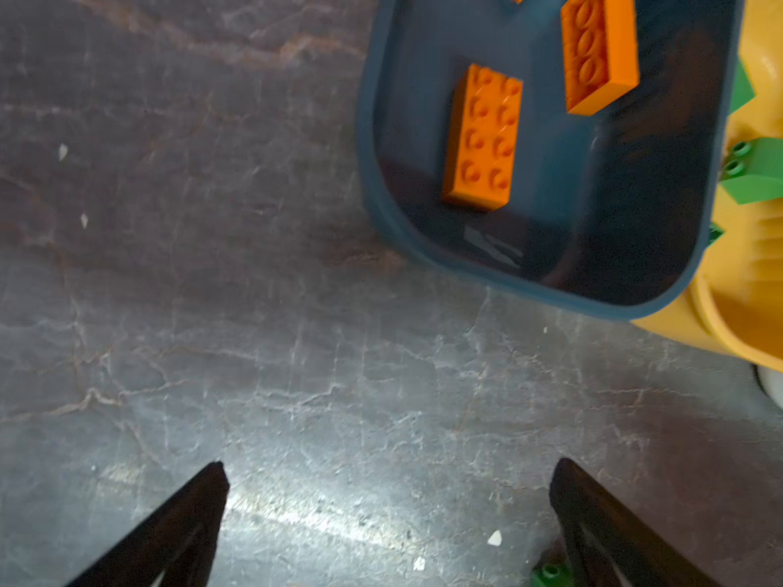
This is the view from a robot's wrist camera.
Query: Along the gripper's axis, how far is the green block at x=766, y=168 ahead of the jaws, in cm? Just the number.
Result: 17.3
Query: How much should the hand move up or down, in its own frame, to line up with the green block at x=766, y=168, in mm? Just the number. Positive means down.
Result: -57
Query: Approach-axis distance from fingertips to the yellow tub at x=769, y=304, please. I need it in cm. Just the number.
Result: 14.3
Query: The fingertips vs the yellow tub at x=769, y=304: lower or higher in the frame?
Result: lower
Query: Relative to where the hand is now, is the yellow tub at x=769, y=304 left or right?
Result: right
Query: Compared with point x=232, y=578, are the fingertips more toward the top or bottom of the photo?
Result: top
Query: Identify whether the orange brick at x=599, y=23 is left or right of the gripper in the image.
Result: right
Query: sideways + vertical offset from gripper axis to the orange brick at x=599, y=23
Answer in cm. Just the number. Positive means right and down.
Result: (12.3, -13.1)
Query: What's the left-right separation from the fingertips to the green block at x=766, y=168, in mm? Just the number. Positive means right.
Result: 262
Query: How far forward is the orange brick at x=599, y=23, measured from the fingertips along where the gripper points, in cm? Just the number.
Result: 16.9
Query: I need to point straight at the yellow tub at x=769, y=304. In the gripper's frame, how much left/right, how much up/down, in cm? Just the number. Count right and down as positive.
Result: (27.7, 2.7)
